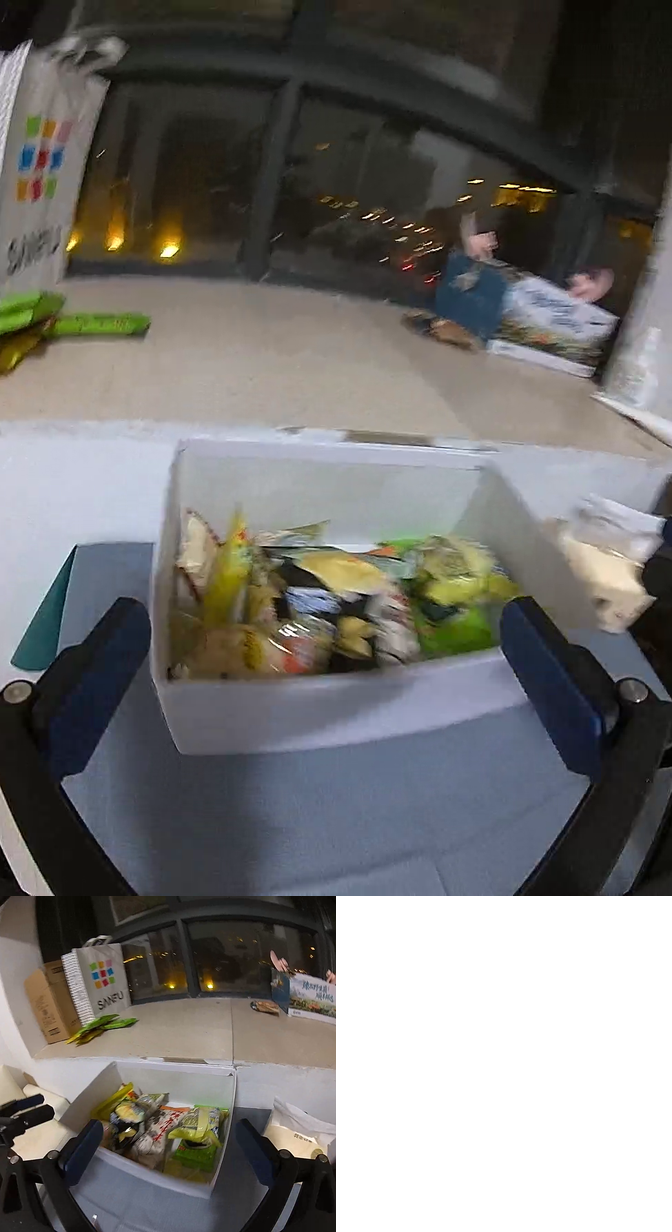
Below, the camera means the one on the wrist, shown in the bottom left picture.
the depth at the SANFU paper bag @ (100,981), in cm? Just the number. 63.1
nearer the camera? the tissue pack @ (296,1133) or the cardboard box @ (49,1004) tissue pack
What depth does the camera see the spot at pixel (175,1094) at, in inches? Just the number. 13.9
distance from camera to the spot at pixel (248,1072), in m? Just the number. 0.268
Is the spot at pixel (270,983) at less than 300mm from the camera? no
